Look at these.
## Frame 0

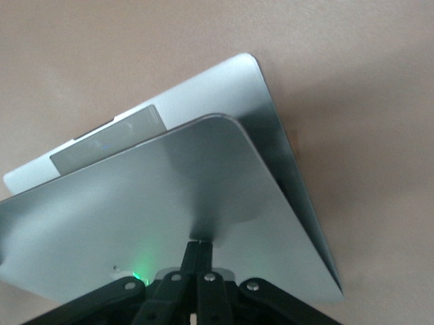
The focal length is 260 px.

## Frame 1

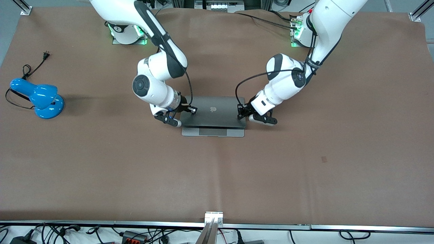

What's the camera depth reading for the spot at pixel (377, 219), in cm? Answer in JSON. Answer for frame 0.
{"estimate_cm": 19.2}

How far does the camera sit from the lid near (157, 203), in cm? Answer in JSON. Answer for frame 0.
{"estimate_cm": 14.6}

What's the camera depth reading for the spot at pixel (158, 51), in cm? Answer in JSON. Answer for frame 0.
{"estimate_cm": 19.3}

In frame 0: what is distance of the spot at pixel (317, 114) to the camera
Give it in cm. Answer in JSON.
{"estimate_cm": 17.8}

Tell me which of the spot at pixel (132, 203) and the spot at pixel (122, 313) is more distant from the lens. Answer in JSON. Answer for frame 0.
{"estimate": "spot at pixel (132, 203)"}

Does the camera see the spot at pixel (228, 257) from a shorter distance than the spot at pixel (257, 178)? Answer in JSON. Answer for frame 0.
{"estimate": false}

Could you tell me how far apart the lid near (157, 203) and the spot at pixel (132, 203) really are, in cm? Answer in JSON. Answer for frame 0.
{"estimate_cm": 1.5}

